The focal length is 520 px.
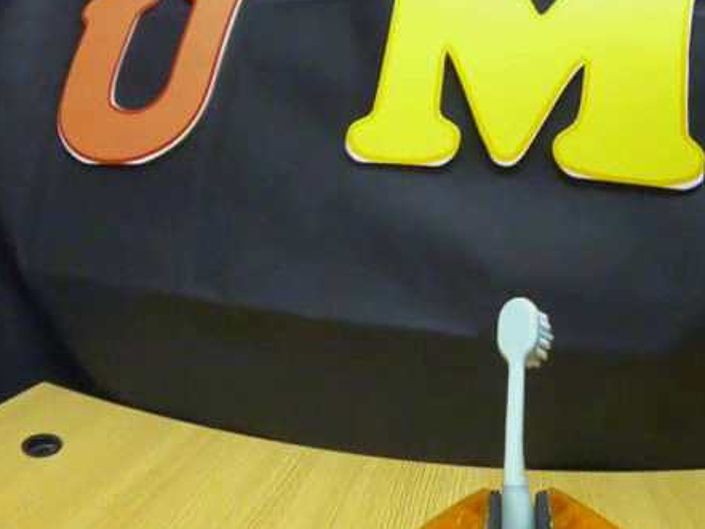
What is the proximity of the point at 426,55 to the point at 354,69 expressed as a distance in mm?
75

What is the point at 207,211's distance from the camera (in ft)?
1.79

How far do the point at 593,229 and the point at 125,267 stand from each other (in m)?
0.53

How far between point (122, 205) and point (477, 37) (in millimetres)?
445

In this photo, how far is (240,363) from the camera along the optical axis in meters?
0.56

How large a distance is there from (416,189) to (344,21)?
8.83 inches

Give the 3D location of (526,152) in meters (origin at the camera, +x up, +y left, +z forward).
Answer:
(0.124, -0.161, 0.458)

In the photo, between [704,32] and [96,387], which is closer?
[704,32]

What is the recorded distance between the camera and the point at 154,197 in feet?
1.84

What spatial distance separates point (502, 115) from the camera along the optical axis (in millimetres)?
456

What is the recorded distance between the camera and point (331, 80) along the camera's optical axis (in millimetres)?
501

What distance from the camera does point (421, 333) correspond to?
507 millimetres

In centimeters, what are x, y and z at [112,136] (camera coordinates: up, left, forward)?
(17.4, 31.0, 57.1)

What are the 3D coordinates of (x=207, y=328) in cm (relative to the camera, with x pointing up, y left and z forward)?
(-7.7, 16.9, 56.4)

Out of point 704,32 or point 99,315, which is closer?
point 704,32

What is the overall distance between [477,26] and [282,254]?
32.5 cm

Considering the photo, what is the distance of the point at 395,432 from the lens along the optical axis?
0.53 m

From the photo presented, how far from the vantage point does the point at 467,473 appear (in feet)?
1.68

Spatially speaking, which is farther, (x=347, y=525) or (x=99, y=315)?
(x=99, y=315)

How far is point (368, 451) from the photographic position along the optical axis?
1.794 ft

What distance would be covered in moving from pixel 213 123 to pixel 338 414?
38.1cm
